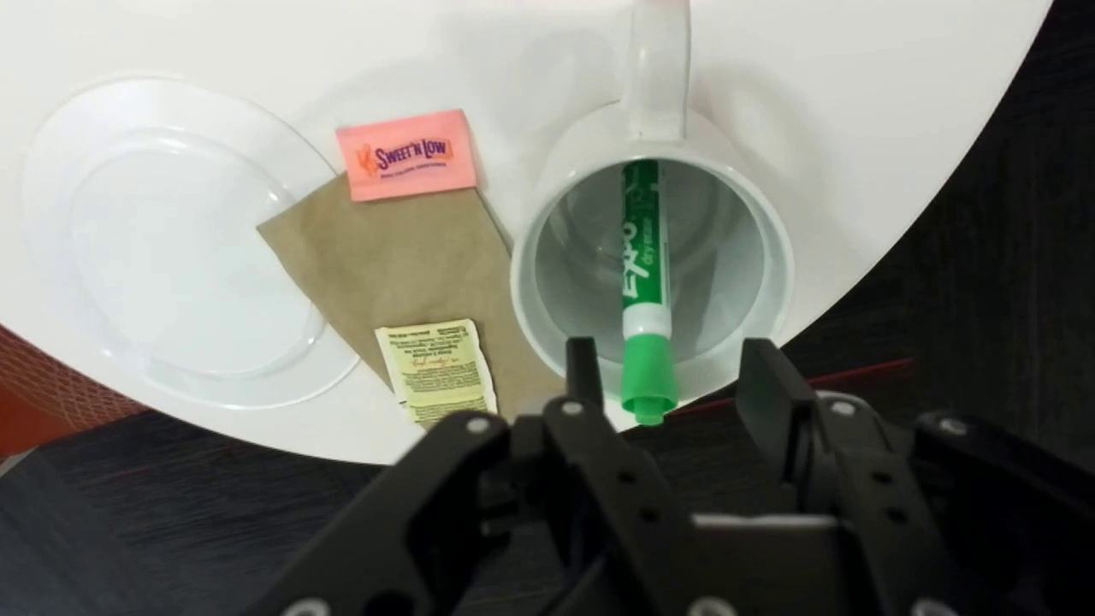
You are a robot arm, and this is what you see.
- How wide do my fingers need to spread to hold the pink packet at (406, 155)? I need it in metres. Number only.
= 0.035
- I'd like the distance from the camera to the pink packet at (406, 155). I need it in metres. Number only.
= 0.292
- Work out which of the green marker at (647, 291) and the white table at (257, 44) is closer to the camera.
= green marker
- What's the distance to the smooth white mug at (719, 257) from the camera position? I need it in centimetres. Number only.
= 26.1
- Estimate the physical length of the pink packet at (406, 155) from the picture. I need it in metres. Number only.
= 0.061
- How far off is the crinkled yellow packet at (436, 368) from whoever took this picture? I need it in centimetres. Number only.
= 34.6
